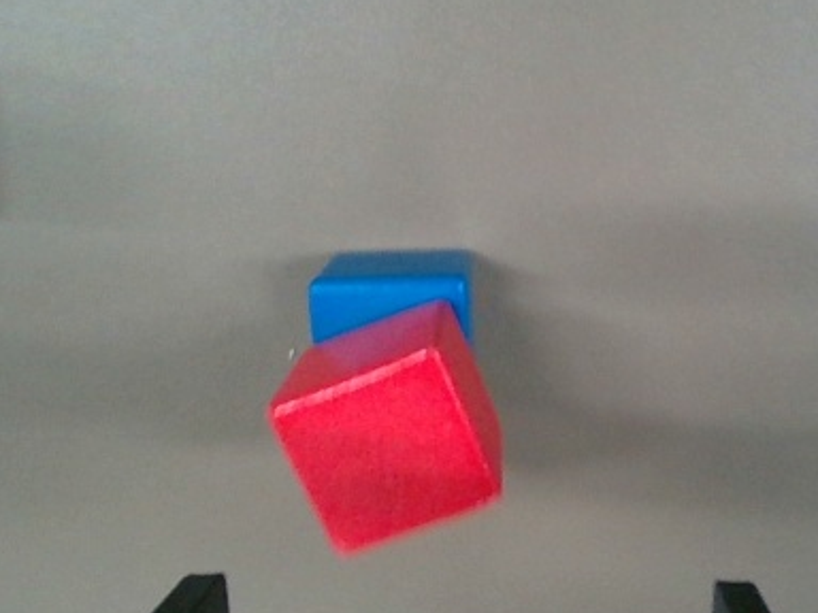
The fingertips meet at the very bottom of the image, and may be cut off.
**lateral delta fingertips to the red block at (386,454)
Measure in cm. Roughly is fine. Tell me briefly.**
3cm left, roughly.

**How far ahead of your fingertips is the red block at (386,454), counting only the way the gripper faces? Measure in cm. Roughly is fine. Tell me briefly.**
Close to 6cm.

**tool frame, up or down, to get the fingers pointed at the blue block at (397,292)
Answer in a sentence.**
In gripper coordinates, the vertical direction toward the blue block at (397,292) is up.

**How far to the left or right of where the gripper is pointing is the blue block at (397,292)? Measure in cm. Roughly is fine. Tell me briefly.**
3cm left to line up with the blue block at (397,292).

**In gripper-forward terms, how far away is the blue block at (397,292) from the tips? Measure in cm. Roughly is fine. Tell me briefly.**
10cm from the fingertips.

